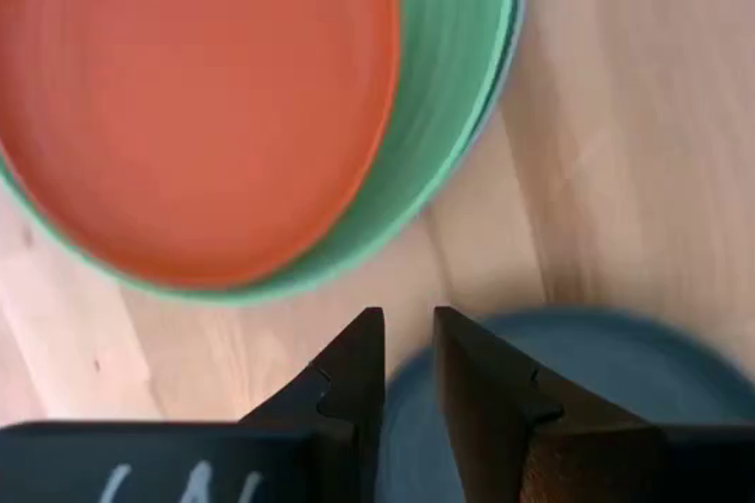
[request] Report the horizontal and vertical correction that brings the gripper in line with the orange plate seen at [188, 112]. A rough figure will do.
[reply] Left 87 mm, up 47 mm
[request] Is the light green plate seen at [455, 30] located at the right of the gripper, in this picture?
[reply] Yes
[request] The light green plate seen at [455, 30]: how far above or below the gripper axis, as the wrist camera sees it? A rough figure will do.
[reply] Up 77 mm
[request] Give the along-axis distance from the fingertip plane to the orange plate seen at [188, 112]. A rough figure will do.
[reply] Around 108 mm
